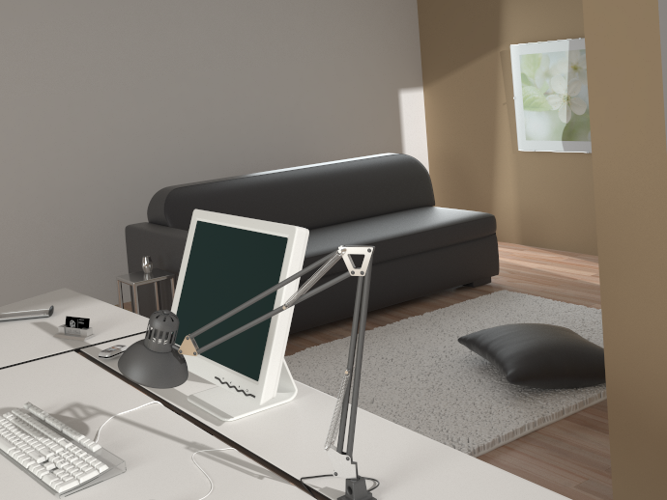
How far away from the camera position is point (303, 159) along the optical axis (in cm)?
665

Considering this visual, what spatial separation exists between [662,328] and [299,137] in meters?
4.26

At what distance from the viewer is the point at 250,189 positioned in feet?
17.3

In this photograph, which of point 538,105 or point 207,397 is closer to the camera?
point 207,397

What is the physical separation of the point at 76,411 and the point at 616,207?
1.70 meters

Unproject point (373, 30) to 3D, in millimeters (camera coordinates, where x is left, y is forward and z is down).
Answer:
(-340, 6934, -1817)

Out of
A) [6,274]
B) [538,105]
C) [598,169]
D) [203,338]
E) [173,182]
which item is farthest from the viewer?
[538,105]

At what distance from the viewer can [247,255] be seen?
1970 mm

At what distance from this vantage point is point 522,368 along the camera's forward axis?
372 centimetres

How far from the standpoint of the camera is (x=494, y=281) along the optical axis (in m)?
5.80

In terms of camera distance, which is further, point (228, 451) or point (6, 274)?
point (6, 274)

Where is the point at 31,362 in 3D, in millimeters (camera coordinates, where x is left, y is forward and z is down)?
(865, 2451, 322)

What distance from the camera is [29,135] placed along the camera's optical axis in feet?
17.4

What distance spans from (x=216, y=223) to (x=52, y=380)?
641 millimetres

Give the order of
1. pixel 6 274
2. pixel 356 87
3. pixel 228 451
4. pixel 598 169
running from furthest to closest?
pixel 356 87 → pixel 6 274 → pixel 598 169 → pixel 228 451

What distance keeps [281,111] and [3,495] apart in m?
5.04

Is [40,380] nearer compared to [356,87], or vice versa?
[40,380]

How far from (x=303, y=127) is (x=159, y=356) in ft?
16.7

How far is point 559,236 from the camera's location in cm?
655

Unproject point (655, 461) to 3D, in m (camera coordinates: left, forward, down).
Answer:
(-0.98, 2.81, 0.64)

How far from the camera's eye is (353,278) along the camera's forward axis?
4.98 metres

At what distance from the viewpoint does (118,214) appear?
5.75m

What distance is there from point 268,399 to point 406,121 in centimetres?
565
